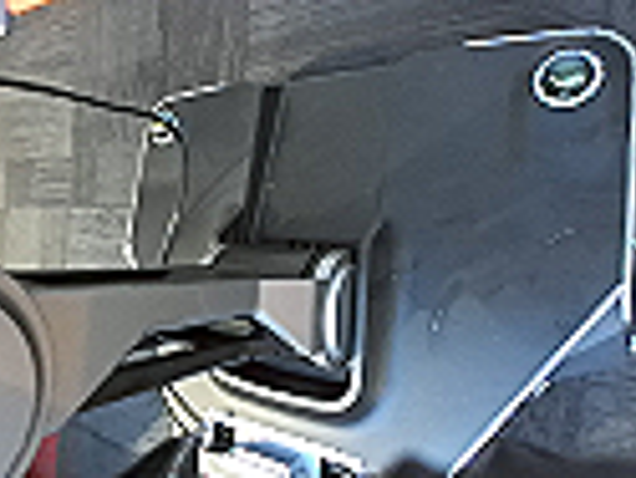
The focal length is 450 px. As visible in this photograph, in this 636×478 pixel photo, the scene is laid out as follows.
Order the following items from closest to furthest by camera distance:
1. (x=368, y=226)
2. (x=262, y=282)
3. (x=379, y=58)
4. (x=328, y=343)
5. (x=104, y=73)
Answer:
(x=262, y=282)
(x=328, y=343)
(x=368, y=226)
(x=379, y=58)
(x=104, y=73)

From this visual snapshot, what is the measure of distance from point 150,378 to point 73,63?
127.2cm

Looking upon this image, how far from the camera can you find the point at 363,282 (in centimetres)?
48.4

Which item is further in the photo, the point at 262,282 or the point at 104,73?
the point at 104,73

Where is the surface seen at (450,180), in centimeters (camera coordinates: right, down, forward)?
(14.1, -6.3, 50.0)

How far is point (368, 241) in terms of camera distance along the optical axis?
49.8cm

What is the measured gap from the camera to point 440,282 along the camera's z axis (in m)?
0.49

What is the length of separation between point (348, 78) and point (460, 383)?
0.42m

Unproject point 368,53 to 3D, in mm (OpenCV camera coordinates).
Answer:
(93, -348, 849)

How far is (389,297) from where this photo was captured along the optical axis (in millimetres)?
506

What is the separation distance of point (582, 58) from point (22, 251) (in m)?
1.49

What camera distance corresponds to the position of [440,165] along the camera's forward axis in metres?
0.51

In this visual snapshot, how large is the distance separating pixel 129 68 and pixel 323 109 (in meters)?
0.75

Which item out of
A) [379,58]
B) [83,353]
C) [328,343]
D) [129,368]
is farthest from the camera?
[379,58]

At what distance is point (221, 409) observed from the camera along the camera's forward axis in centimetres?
57.8

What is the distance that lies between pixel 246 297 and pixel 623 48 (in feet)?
1.38

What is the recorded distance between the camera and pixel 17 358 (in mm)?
194

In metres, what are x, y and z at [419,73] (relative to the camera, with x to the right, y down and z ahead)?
(0.117, -0.193, 0.535)

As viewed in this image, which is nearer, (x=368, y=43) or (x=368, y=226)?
(x=368, y=226)

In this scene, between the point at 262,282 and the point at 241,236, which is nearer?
the point at 262,282

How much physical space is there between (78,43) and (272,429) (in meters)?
1.23

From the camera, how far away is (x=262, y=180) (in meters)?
0.64

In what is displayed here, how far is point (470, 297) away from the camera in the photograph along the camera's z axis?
47.2 centimetres
